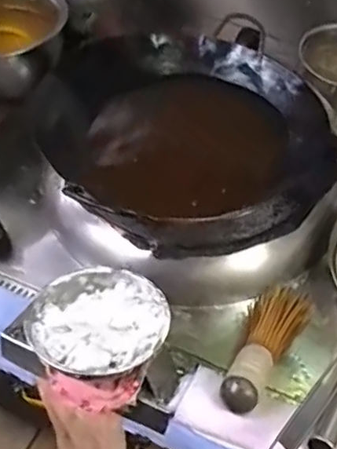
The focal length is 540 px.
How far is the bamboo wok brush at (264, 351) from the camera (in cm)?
75.6
